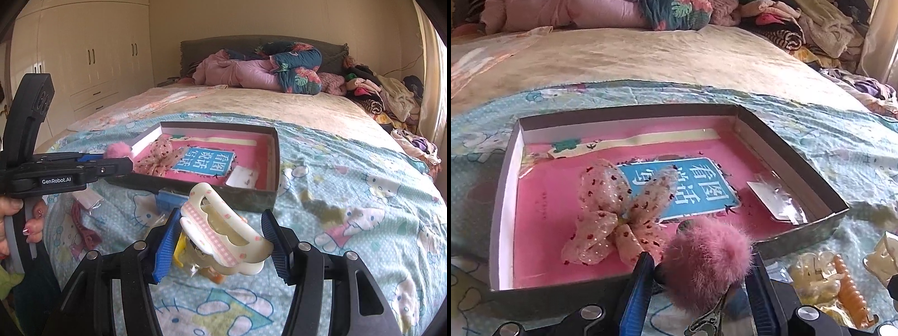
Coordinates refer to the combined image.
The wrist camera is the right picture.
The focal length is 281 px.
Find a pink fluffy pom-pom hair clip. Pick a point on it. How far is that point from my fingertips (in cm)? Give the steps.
Where the fingertips would meet: at (697, 265), depth ≈ 13.1 cm
Pink fluffy pom-pom hair clip: at (707, 262), depth ≈ 10.1 cm
Forward = object depth − fingertip depth = 10.1 − 13.1 = -3.0 cm
Right of the fingertips ≈ 0.4 cm
Down from the fingertips ≈ -0.9 cm
Distance = √(forward² + right² + down²) = √((-3.0)² + 0.4² + (-0.9)²) = 3.2 cm
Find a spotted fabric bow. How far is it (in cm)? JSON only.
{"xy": [617, 217], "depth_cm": 20.9}
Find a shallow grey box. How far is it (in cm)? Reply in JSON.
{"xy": [807, 238], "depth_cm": 23.0}
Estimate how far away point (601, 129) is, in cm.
32.4
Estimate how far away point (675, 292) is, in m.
0.103
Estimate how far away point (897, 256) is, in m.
0.134
